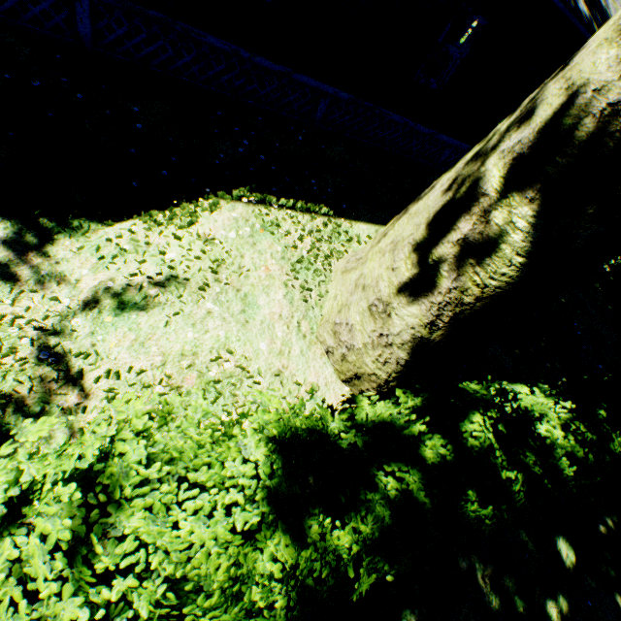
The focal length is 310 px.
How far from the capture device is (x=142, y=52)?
6.14 meters

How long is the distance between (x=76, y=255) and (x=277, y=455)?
3678 mm

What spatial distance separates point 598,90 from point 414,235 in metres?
1.78

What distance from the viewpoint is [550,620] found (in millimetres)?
4012

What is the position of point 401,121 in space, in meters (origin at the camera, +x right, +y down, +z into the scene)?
(2.59, -5.38, 8.86)

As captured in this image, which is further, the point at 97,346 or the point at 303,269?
the point at 303,269

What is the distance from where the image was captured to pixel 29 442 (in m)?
1.51

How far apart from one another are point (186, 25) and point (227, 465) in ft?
25.3

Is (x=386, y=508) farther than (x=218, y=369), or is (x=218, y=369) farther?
(x=218, y=369)

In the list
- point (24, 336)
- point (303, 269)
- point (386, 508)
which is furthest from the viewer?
point (303, 269)

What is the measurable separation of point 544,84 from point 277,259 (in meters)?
3.48

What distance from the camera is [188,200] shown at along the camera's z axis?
464 cm

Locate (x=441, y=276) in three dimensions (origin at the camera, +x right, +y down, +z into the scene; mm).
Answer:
(1410, -369, 3330)

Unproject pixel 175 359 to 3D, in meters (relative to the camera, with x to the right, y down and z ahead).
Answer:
(-1.43, 0.52, 3.29)

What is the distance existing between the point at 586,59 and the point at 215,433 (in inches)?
156

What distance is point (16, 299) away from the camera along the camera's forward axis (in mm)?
3297

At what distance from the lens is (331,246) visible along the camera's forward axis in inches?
212

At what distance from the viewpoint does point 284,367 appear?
12.4 ft

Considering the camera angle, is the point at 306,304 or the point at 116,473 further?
the point at 306,304

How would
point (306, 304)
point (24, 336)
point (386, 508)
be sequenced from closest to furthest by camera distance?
point (386, 508) → point (24, 336) → point (306, 304)

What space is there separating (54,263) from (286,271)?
2836 mm

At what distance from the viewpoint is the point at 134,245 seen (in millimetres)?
3928

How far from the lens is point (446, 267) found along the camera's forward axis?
129 inches
